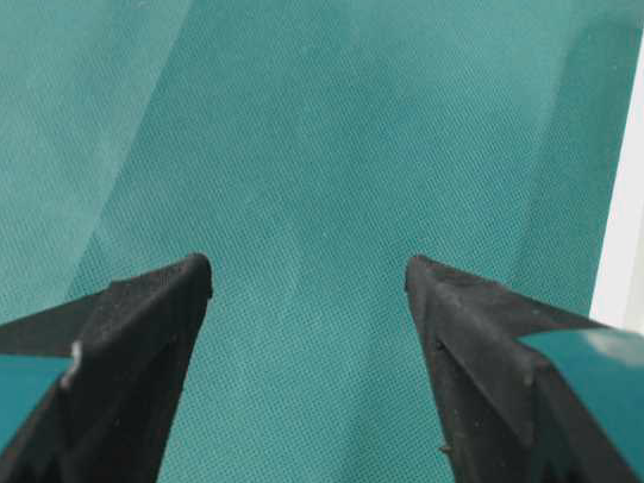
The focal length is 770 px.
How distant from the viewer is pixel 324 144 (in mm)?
275

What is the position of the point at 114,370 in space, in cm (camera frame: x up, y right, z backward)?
(-1.7, -2.7, -10.0)

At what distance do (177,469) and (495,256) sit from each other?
5.12 inches

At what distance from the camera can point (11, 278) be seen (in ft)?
0.795

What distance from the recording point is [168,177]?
26.1cm

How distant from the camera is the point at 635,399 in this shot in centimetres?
8.1

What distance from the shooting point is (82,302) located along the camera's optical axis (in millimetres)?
118

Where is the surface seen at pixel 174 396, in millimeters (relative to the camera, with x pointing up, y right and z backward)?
(-26, -25, -130)

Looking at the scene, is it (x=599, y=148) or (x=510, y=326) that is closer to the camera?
(x=510, y=326)

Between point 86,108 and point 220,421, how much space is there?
0.113 m

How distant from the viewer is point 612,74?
1.002 ft

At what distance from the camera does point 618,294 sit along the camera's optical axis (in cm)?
23.6

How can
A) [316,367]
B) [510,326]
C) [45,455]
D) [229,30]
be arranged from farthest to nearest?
[229,30]
[316,367]
[510,326]
[45,455]

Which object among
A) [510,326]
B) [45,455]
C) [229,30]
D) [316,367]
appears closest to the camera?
[45,455]

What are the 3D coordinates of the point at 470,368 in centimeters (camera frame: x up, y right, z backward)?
(-1.8, 2.2, -11.2)

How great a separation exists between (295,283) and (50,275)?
7.8cm

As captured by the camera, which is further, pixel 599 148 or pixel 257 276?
pixel 599 148

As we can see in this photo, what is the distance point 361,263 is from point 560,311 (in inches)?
6.09

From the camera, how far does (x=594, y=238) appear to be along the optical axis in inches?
11.19

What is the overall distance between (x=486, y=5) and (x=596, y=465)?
0.842 ft

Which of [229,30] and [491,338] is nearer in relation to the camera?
[491,338]

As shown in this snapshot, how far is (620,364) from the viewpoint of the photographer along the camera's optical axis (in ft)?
0.292

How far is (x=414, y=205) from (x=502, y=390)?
0.597 ft
